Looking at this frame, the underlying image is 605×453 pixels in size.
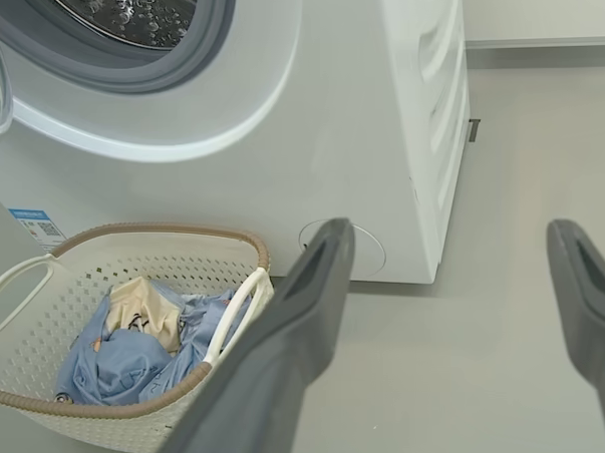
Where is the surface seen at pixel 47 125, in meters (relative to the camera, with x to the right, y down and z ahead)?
(-0.270, -0.110, 0.618)

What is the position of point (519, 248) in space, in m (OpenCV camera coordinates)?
(0.280, 0.028, 0.605)

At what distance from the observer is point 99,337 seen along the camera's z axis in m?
0.590

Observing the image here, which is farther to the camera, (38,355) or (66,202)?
(66,202)

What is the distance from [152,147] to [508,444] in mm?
475

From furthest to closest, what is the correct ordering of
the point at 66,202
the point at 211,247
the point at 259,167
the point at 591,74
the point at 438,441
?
the point at 591,74, the point at 66,202, the point at 211,247, the point at 259,167, the point at 438,441

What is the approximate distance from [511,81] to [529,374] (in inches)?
27.32

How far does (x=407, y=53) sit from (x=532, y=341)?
33.0 cm

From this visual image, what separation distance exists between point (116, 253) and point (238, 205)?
0.169m

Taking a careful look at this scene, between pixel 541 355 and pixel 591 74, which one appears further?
pixel 591 74

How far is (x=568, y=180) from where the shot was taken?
2.225 ft

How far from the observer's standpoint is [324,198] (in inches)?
20.76

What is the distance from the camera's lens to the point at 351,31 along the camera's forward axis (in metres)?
0.406

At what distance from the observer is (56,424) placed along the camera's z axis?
516 mm

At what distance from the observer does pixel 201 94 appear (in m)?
0.517

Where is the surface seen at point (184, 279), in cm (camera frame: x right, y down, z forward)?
(-13.7, 6.3, 64.3)

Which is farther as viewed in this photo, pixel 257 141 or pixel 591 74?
pixel 591 74

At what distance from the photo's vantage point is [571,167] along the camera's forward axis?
69.8 centimetres

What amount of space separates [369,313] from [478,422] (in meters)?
0.190

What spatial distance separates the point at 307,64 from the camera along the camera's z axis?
1.440 ft

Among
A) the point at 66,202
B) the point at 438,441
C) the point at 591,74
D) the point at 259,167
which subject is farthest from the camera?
the point at 591,74

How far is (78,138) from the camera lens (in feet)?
2.009

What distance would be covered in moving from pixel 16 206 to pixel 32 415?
313 mm
